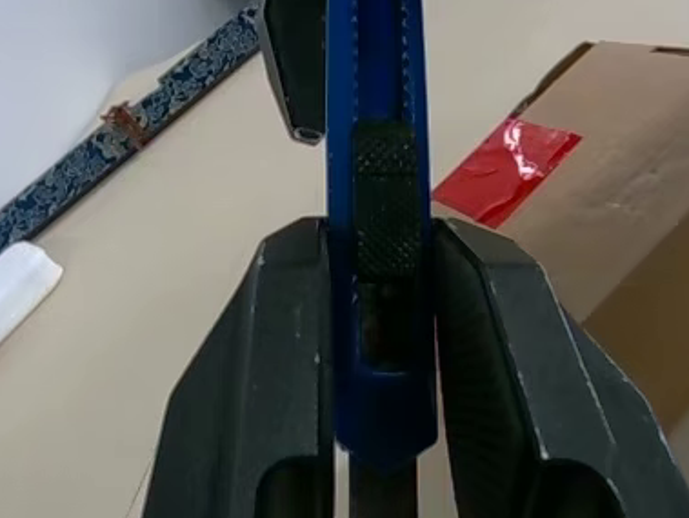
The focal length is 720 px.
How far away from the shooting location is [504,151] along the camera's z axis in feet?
0.749

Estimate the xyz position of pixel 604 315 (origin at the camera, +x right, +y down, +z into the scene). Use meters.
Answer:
(0.058, 0.012, 0.163)

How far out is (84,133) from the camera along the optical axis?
31.07 inches

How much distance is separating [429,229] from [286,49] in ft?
0.276

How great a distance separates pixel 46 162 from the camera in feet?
2.463

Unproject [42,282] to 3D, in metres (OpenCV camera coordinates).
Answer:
(-0.239, 0.018, 0.565)

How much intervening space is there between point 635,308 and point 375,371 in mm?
101

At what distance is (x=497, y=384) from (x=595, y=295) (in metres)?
0.106

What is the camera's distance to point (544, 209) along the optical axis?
0.199m

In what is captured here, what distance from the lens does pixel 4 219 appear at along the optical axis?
686 millimetres

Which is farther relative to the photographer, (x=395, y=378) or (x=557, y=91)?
(x=557, y=91)

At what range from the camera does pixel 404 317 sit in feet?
0.297

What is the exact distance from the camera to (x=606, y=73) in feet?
0.757

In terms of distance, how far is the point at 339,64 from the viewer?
10.1 centimetres

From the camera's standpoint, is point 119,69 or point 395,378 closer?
point 395,378

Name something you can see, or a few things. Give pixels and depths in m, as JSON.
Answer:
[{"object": "blue cutter", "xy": [375, 104], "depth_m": 0.101}]

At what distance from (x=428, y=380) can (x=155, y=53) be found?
86.9 centimetres

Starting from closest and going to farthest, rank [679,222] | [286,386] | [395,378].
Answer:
[286,386], [395,378], [679,222]
